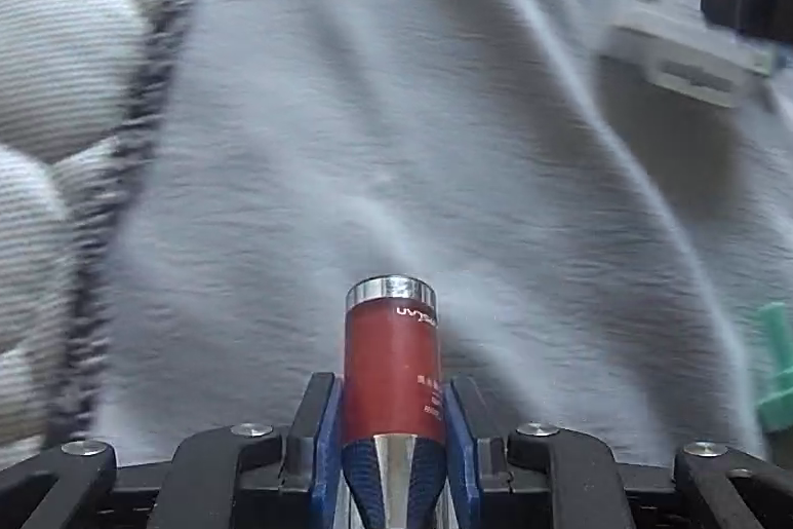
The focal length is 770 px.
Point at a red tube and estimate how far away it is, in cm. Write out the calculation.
Position in the image: (393, 351)
Edges: (345, 360), (439, 359)
Size in the image = √((439 − 345)² + (360 − 359)²) = 94 px
Real size ≈ 1.7 cm
Distance = focal length × real size / size in the image = 770 × 1.7 / 94 = 13.9 cm
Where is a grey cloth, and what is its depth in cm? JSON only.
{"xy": [393, 87], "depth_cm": 25.3}
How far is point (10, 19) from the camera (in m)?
0.236
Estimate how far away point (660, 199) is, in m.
0.255
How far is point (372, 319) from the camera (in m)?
0.143
